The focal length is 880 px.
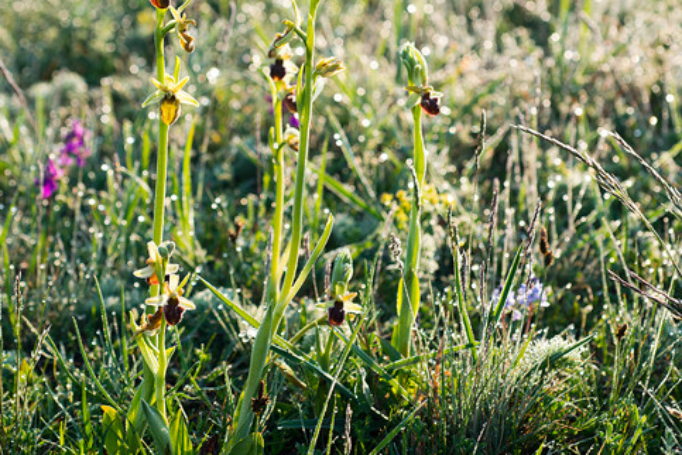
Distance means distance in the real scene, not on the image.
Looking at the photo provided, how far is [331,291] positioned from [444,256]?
3.64 feet

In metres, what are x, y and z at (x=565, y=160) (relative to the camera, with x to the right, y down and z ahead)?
(0.78, -0.23, 3.06)

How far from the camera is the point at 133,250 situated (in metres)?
2.61

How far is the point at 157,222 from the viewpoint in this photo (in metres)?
1.61

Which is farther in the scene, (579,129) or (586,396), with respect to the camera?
(579,129)

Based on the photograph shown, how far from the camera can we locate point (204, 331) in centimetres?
245

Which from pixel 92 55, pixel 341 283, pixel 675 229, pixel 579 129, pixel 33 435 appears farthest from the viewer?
pixel 92 55

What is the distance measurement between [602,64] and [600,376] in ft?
5.40

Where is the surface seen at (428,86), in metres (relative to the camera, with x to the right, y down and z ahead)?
(0.16, -0.26, 1.64)

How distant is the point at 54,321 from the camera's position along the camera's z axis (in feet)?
8.05

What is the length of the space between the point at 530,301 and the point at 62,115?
214 centimetres

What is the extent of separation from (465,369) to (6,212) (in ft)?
5.99

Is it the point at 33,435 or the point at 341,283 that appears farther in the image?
the point at 33,435

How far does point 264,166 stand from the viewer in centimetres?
305

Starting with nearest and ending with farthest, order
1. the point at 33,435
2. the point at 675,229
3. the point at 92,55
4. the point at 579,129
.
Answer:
the point at 33,435 < the point at 675,229 < the point at 579,129 < the point at 92,55

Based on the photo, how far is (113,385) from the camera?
6.74 ft

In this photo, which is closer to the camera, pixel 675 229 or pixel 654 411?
pixel 654 411

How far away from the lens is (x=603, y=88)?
3.42 meters

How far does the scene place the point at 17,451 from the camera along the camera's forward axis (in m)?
1.97

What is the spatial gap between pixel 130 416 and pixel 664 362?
1.32 meters

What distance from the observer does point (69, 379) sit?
207cm

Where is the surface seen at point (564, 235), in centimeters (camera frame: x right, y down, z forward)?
(64, 2, 253)

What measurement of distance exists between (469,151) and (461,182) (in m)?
0.34
